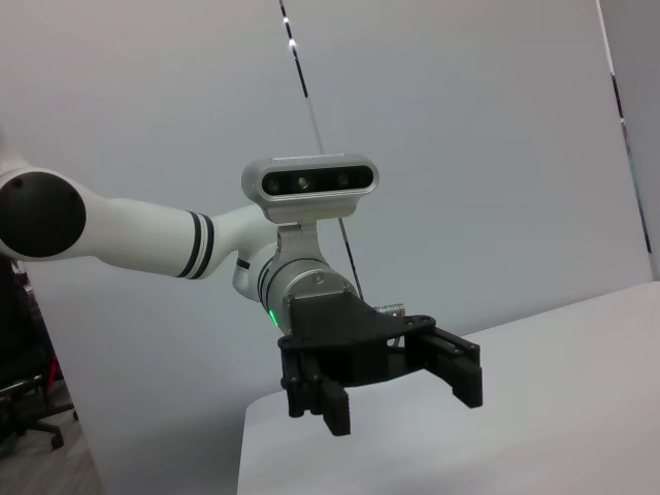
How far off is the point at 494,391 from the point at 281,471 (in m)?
0.24

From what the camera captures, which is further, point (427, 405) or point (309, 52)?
point (309, 52)

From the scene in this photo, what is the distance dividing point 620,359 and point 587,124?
1.132 feet

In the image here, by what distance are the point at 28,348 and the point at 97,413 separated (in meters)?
1.75

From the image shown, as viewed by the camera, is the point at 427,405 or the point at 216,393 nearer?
the point at 427,405

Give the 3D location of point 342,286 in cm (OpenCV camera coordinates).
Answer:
(0.4, 2.8, 47.0)

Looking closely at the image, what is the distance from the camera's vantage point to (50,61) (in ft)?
2.64

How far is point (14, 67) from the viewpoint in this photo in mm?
803

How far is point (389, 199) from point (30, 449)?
2546mm

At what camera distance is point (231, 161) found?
33.00 inches

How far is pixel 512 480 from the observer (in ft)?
1.64

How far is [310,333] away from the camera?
40.9cm

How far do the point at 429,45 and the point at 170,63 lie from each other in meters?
0.34

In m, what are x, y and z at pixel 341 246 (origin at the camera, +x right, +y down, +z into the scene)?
(0.007, -0.003, 0.870)

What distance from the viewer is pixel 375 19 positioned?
2.702 ft

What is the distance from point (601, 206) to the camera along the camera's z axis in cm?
87.5

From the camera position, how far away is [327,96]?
0.84m

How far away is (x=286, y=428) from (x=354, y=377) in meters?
0.36

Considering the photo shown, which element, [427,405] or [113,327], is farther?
[113,327]

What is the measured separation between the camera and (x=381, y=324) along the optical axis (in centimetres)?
41.3

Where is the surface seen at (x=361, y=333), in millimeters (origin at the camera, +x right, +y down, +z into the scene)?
(16, 55, 403)
